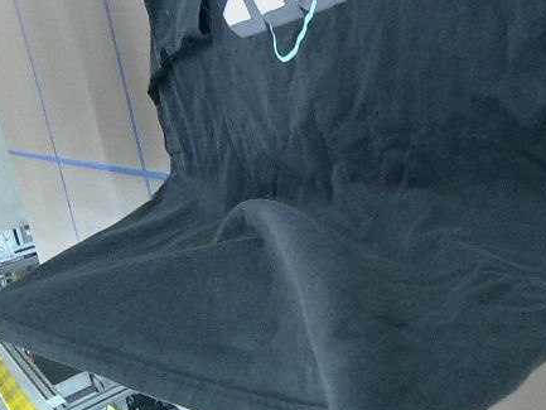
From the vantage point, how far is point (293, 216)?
38.4cm

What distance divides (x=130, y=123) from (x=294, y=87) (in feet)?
1.237

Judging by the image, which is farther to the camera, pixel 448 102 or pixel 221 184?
pixel 221 184

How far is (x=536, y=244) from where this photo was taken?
0.338m

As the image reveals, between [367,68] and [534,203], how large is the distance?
0.506 feet

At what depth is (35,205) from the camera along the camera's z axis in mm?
1393

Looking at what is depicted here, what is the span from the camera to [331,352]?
0.683 feet

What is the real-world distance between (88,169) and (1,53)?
0.431 metres

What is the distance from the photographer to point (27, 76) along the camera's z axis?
1140 millimetres

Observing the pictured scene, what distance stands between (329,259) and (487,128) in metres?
0.138

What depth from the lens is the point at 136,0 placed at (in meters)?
0.688

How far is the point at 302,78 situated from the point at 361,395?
34.4cm

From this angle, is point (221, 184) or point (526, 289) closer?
point (526, 289)

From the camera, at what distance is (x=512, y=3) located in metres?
0.314

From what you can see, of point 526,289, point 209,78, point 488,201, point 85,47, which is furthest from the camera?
point 85,47

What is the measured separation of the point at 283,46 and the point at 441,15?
0.168 meters

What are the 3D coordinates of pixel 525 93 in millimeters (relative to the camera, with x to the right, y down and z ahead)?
(144, -64, 324)

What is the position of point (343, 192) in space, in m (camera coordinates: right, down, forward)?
(0.058, -0.010, 0.475)

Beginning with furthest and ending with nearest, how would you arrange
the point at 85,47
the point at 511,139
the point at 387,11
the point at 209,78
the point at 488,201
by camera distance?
1. the point at 85,47
2. the point at 209,78
3. the point at 387,11
4. the point at 488,201
5. the point at 511,139

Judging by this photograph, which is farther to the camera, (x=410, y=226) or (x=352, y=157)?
(x=352, y=157)

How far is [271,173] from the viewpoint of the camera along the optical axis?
553 millimetres

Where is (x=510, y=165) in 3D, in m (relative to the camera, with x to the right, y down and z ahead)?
(0.144, -0.024, 0.344)

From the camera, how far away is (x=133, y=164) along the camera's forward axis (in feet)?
2.759
